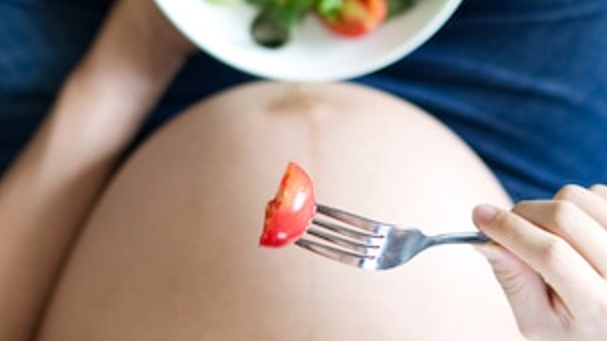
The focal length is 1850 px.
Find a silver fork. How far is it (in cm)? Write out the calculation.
Location: (371, 240)
Edges: (300, 236), (488, 242)
Span in the image = sqrt((488 - 300)^2 + (242 - 236)^2) = 188 px
Real span ≈ 7.3 cm
Distance from the camera = focal length * real span / span in the image = 1850 * 7.3 / 188 = 71.8 cm
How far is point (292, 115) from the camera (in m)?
0.850
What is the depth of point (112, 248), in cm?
83.9
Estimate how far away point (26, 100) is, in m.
0.955
